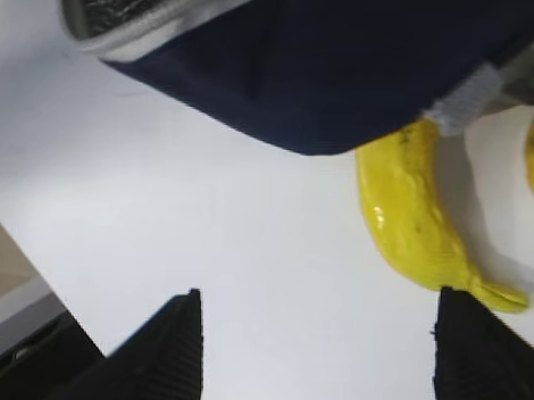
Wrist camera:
(1) How far is the banana located at (417, 240) beyond where the jaws currently end, along the gripper axis? Tell me briefly.
Solution: 10 centimeters in the pointing direction.
(2) Estimate how far the banana located at (417, 240) sits to the left or right of the gripper tips. Tell me briefly.
Solution: Estimate: 4 centimeters to the right.
